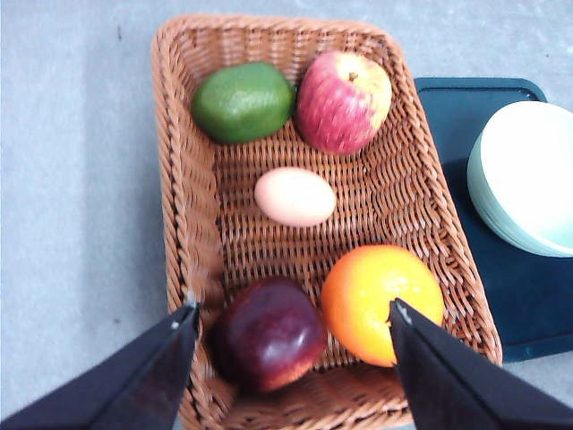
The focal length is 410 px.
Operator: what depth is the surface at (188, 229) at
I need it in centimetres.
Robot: 24.8 centimetres
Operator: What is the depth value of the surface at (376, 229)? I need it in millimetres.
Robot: 331 millimetres
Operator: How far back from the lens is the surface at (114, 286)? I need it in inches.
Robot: 11.2 inches
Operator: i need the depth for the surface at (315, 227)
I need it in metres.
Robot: 0.321 metres
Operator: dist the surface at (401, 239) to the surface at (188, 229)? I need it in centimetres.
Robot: 16.2 centimetres
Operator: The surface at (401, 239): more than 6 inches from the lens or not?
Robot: Yes
